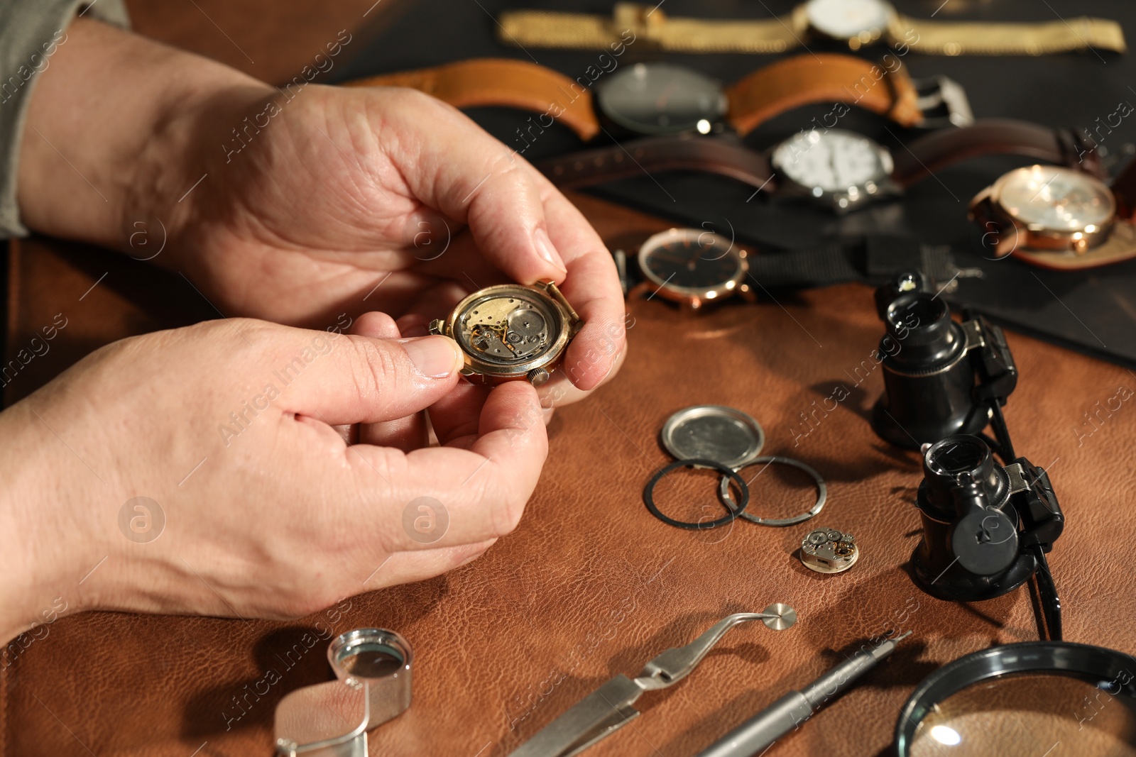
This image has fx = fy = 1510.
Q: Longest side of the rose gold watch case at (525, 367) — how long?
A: Lengthwise, the rose gold watch case at (525, 367) comes in at around 0.041 m.
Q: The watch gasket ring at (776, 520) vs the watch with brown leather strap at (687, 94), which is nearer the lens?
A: Checking the watch gasket ring at (776, 520) against the watch with brown leather strap at (687, 94), the one with less depth is the watch gasket ring.
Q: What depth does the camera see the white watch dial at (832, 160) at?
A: The depth of the white watch dial at (832, 160) is 0.514 m.
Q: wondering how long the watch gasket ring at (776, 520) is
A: At full length, the watch gasket ring at (776, 520) measures close to 0.029 m.
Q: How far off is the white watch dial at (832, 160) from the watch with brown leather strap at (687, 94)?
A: The actual distance between the watch with brown leather strap at (687, 94) and the white watch dial at (832, 160) is close to 0.064 m.
